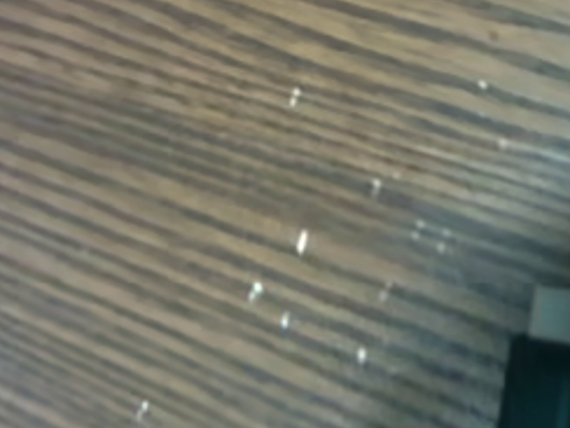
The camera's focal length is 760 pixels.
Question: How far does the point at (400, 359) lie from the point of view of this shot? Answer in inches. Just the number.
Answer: 4.3

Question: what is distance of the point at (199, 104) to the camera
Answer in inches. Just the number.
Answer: 5.2

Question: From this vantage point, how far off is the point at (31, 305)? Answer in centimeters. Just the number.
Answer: 14.4

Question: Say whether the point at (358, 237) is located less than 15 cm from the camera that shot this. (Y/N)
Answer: Y

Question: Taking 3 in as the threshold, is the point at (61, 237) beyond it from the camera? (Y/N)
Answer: Y

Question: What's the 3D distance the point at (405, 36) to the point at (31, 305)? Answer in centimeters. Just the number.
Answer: 8.0

